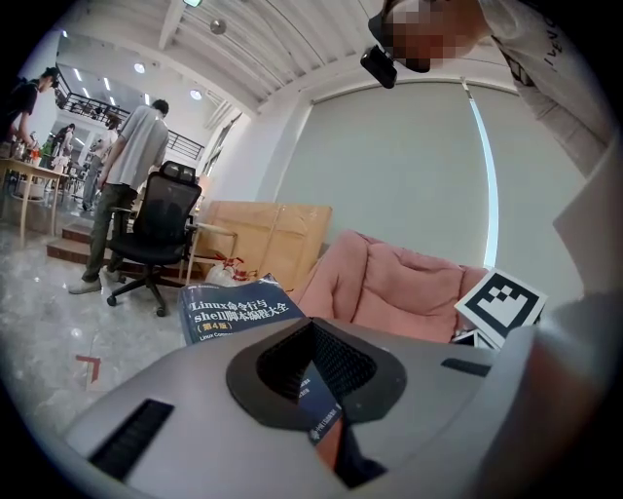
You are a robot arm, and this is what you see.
Question: distance camera point (273, 272)
In centimeters, please.
Answer: 93.9 cm

Question: i need the depth for point (298, 169)
In centimeters, please.
Answer: 136.3 cm

Question: Between point (379, 208) and point (329, 171), which is nearer the lens?
Answer: Point (379, 208)

Question: What's the range from the camera to point (434, 215) in centimeters?
Answer: 67.3 cm

Question: Which of point (339, 140) and point (230, 144) is the camera farther from?
Answer: Point (230, 144)

Question: Quick check: how far is point (379, 208) from point (230, 144) in centimeters?
Answer: 295.9 cm

